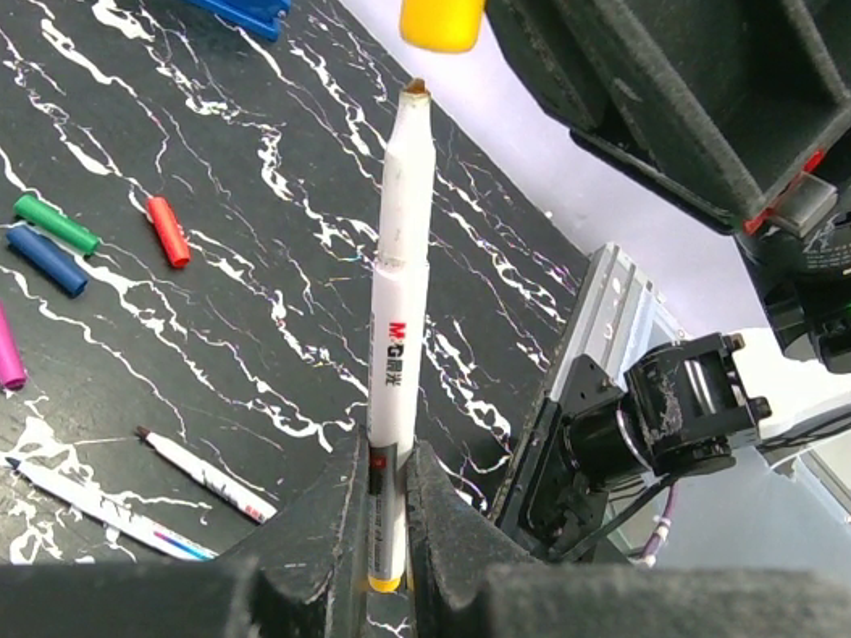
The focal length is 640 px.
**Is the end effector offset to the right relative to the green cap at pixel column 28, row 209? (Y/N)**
Y

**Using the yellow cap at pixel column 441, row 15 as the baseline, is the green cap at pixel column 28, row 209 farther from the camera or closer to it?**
farther

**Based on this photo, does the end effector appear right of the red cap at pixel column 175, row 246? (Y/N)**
Y

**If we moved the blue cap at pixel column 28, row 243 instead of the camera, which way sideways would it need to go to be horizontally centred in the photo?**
right

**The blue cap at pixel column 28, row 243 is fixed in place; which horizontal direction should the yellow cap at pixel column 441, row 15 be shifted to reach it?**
left

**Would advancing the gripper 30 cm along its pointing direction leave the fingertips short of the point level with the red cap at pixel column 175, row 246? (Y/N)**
N

